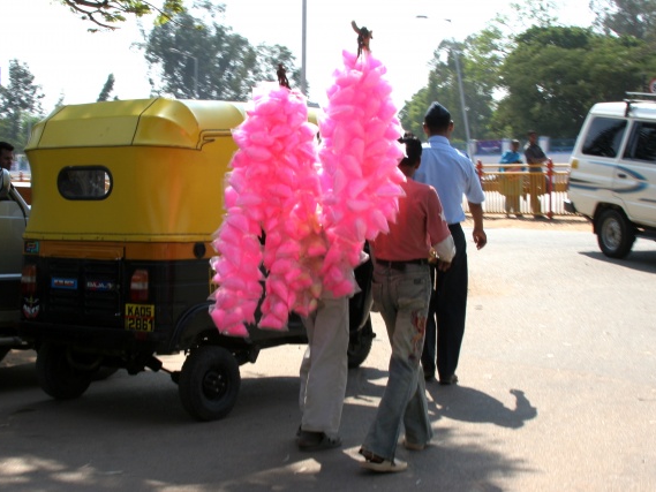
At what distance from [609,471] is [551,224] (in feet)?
53.6

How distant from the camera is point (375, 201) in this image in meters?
5.60

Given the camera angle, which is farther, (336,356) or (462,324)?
(462,324)

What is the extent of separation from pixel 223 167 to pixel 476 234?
81.4 inches

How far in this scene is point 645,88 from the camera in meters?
63.0

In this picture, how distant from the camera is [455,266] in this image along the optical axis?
803 cm

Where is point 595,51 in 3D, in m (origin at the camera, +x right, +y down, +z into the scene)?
(17.75, -12.93, 68.13)

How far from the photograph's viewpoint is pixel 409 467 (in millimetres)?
5931

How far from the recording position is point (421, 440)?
626 cm

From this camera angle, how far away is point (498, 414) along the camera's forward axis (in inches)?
285

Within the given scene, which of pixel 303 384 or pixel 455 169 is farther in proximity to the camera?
pixel 455 169

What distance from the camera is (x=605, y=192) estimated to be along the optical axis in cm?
1551

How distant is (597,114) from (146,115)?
10401 mm

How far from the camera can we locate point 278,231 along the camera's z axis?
570cm

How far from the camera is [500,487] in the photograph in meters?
5.53

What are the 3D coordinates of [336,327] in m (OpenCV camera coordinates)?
(0.05, 0.49, 6.13)

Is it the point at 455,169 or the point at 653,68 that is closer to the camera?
the point at 455,169

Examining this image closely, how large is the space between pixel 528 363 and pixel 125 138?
4.10 m

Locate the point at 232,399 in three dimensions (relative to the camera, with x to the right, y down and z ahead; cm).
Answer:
(-68, 110, 731)

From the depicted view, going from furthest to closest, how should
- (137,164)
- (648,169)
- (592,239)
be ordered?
(592,239), (648,169), (137,164)

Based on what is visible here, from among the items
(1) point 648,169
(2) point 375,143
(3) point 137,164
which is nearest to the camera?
(2) point 375,143

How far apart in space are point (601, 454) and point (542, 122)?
219 ft

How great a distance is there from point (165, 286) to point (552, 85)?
66.2 meters
